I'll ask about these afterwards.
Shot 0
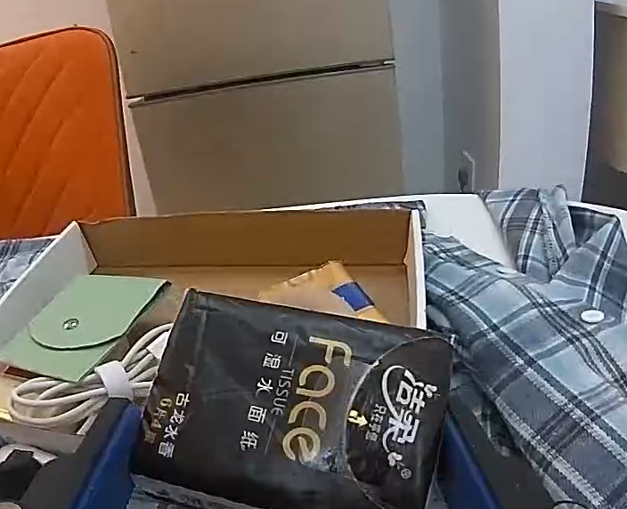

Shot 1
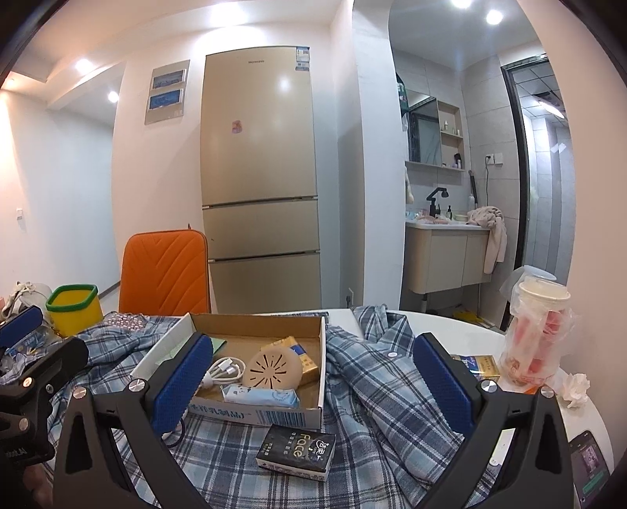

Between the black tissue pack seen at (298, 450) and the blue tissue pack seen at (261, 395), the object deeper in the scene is the blue tissue pack.
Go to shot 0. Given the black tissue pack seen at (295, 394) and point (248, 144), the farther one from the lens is point (248, 144).
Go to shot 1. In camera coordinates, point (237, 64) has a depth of 80.3 centimeters.
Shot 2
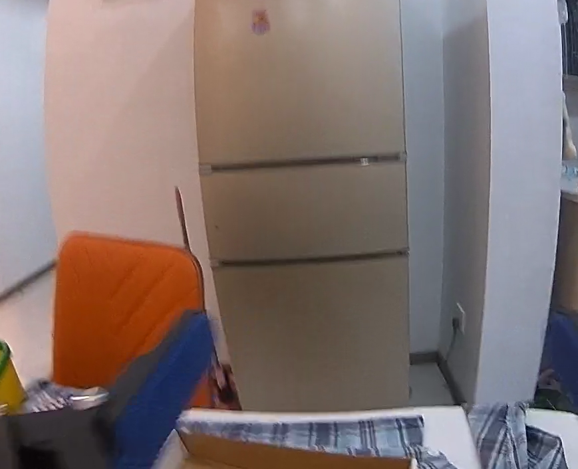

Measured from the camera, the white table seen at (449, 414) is 41.8 centimeters away.
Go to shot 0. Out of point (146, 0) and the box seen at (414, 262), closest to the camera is the box seen at (414, 262).
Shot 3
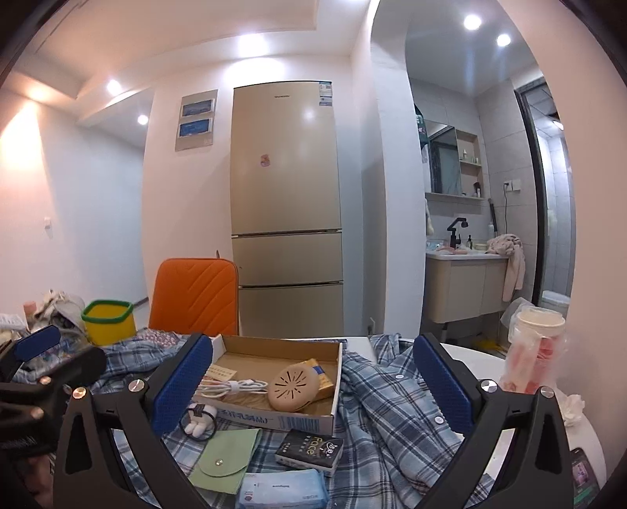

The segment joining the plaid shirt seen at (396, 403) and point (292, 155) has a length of 107.1 centimeters.
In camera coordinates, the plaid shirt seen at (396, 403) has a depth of 24.9 centimeters.
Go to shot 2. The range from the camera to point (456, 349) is 139.2 centimeters.
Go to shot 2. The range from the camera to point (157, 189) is 155.6 centimeters.
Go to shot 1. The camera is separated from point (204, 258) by 52.7 centimeters.
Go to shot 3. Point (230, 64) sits 137.0 centimeters from the camera.
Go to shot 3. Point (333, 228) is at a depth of 110.4 centimeters.
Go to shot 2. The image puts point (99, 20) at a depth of 139.9 centimeters.
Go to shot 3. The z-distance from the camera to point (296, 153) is 104.7 centimeters.
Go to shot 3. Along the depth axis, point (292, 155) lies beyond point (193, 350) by 95.9 centimeters.
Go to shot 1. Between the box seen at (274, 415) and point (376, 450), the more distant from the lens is the box seen at (274, 415).
